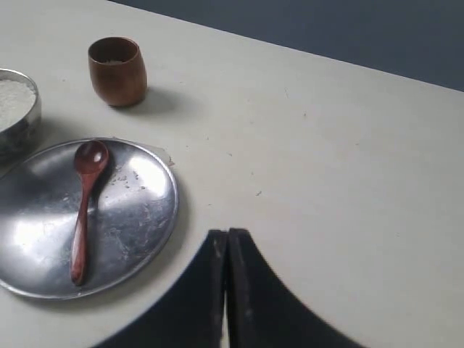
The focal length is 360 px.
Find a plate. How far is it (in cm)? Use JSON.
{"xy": [134, 202], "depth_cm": 40.1}
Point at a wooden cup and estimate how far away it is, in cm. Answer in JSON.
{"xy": [117, 67], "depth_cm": 45.2}
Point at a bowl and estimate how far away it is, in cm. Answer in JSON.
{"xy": [18, 138], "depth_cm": 40.2}
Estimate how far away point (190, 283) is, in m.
0.082
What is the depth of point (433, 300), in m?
0.353
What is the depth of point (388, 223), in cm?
41.1
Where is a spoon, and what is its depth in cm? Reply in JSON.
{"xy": [92, 155], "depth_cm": 43.0}
